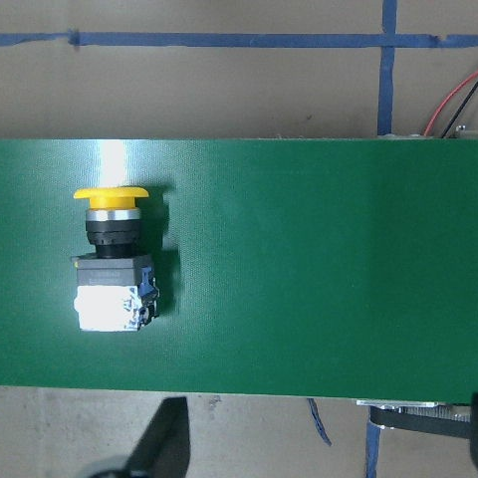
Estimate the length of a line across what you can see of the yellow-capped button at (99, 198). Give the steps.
Actual size ≈ 3.3 cm
Edge pixels: (74, 198), (135, 198)
Size in the image = 135 - 74 = 61 px
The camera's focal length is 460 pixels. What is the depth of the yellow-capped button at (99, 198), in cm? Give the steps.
Depth = focal length × actual size / size in the image = 460 × 3.3 / 61 = 24.9 cm
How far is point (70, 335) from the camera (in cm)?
27.6
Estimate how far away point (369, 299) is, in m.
0.267
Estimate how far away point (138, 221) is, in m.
0.266
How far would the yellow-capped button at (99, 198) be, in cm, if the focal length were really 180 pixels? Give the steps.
Depth = focal length × actual size / size in the image = 180 × 3.3 / 61 = 9.7 cm
